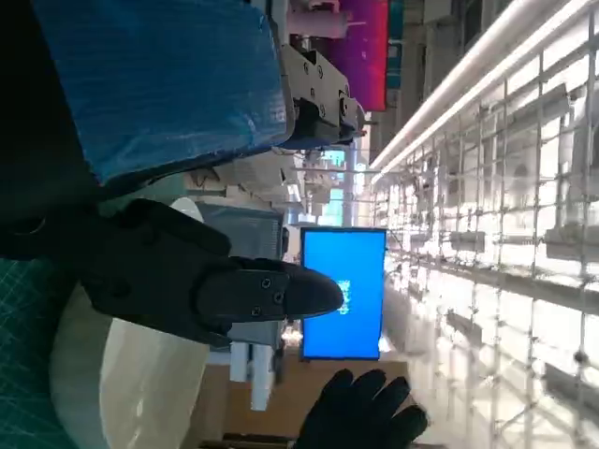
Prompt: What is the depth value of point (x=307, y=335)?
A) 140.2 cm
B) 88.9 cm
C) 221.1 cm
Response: A

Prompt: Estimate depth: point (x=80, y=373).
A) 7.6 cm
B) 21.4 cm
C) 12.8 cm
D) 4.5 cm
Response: B

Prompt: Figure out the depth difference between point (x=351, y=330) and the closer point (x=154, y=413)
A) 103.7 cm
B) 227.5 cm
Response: A

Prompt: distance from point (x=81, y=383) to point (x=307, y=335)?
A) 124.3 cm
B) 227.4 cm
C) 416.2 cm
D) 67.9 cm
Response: A

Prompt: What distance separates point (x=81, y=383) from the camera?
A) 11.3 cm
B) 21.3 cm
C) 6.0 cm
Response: B

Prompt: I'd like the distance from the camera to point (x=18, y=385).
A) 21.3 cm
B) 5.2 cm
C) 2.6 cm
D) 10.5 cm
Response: A

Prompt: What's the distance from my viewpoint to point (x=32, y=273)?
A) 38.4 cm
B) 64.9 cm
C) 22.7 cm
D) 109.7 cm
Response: C

